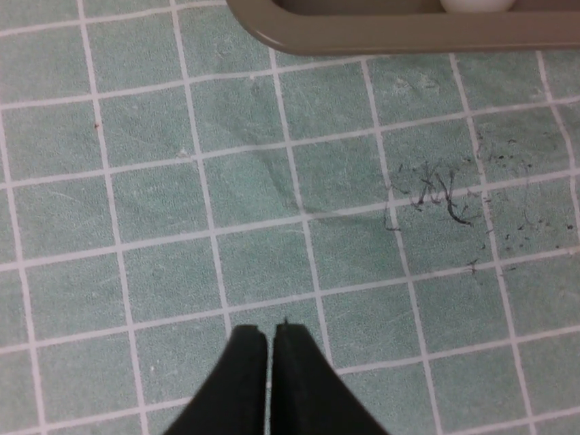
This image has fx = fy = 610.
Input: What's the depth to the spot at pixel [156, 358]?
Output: 11.7 inches
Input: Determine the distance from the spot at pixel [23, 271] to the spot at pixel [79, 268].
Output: 1.1 inches
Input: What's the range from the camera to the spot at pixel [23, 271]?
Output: 11.6 inches
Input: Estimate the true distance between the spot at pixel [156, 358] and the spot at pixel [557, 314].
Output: 8.1 inches
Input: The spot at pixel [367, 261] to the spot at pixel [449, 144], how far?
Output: 3.0 inches
